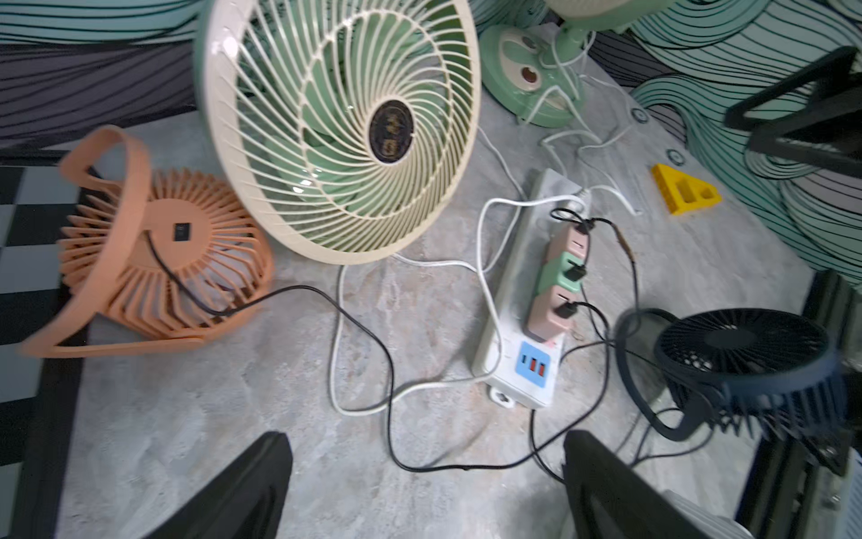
How far do I need to slide sideways to line up with the white power strip?
right 9.1 cm
If we only count the gripper's forward direction, how far is the white power strip from the fingertips?
14.7 cm
